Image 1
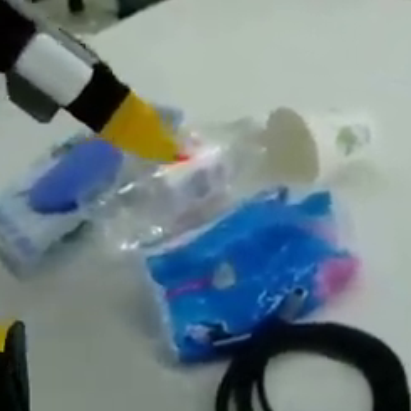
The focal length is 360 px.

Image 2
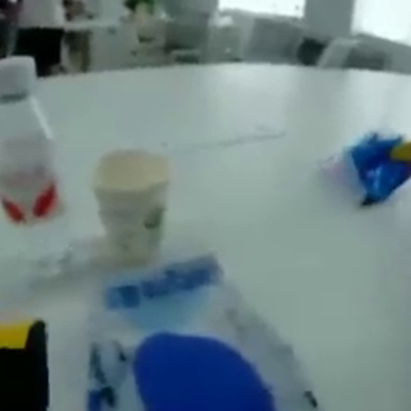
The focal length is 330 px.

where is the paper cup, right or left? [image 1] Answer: right
